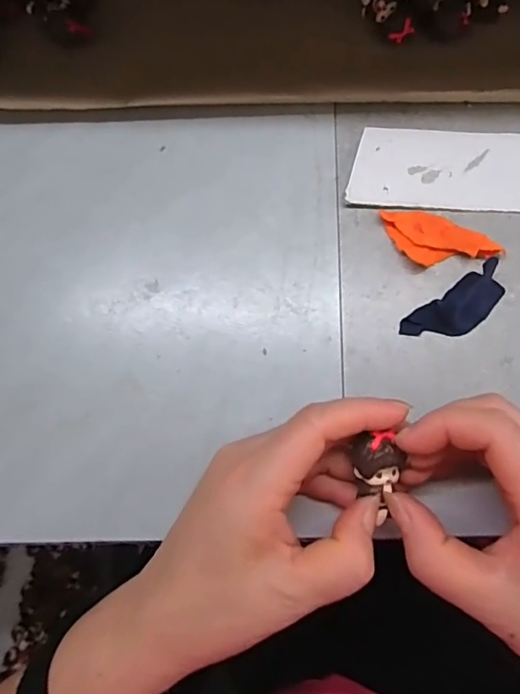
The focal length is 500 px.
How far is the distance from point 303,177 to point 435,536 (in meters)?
0.210

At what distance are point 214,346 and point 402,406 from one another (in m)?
0.116

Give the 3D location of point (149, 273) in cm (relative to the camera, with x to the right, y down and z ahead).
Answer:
(-6.5, -4.6, 30.8)

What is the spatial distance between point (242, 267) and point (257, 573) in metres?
0.159

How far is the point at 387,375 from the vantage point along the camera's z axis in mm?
283

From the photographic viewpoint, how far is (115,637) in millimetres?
243

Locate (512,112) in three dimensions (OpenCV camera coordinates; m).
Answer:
(0.166, -0.154, 0.292)

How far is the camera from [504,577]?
0.212m

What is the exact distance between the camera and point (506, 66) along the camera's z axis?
29.1 cm

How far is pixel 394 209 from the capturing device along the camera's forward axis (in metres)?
0.290

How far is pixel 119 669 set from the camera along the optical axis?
0.777ft

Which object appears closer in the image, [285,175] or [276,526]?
[276,526]

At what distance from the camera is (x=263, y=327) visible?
0.295m

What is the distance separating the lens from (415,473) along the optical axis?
24.7cm

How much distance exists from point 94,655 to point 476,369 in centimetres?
22.2

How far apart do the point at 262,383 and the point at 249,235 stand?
0.293 feet

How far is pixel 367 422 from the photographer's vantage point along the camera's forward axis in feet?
0.738

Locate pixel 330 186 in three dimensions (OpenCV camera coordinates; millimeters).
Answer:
(45, -102, 301)

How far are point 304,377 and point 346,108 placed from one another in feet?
0.580

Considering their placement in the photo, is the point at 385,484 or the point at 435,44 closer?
the point at 385,484

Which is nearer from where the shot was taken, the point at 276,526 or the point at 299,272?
the point at 276,526
